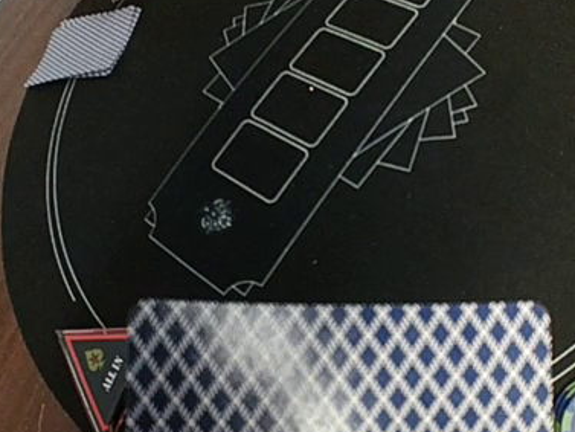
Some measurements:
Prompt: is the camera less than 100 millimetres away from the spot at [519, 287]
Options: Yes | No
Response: No

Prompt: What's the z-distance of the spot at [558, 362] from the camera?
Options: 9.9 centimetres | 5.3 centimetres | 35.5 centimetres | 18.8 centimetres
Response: 18.8 centimetres

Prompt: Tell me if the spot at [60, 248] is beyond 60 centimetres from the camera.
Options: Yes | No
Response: No

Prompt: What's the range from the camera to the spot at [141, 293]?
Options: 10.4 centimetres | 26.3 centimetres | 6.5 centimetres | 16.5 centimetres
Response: 26.3 centimetres

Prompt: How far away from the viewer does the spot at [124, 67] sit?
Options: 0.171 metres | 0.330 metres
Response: 0.330 metres

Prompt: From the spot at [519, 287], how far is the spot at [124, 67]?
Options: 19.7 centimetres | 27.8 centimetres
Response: 27.8 centimetres

